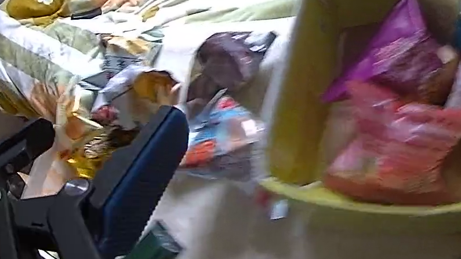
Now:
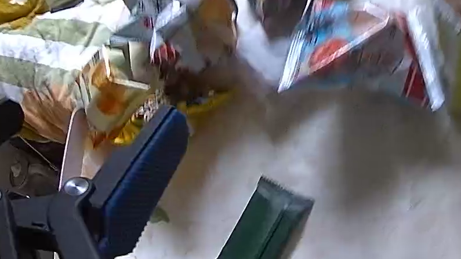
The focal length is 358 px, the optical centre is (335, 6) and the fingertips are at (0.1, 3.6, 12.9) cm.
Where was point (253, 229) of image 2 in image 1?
[141, 253]
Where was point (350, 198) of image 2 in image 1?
[208, 257]
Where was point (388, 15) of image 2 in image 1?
[254, 135]
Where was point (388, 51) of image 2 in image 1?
[247, 165]
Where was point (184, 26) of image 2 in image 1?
[123, 94]
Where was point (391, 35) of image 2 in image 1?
[252, 152]
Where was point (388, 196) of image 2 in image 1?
out of view
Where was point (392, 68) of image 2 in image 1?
[248, 178]
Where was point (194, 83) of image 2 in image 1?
[129, 136]
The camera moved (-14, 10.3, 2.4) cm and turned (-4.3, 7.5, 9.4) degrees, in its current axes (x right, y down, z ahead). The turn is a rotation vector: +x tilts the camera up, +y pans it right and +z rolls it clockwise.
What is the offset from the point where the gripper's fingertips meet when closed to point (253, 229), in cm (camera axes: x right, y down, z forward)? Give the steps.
Same point in image 1: (141, 253)
Lens distortion: too large to triangulate
Depth by eye ≈ 25.7 cm
Right of the camera ≈ -7.0 cm
Down from the camera ≈ 19.1 cm
From the fingertips = (right, down, depth) - fingertips = (-7.0, 19.1, 25.7) - (0.1, 3.6, 12.9) = (-7.1, 15.5, 12.8) cm
Between the fingers? no
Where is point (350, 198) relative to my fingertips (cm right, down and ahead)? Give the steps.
Same point in image 1: (208, 257)
Lens distortion: too large to triangulate
Depth by eye ≈ 26.7 cm
Right of the camera ≈ 1.3 cm
Down from the camera ≈ 16.0 cm
From the fingertips = (right, down, depth) - fingertips = (1.3, 16.0, 26.7) - (0.1, 3.6, 12.9) = (1.2, 12.4, 13.8) cm
Between the fingers? no
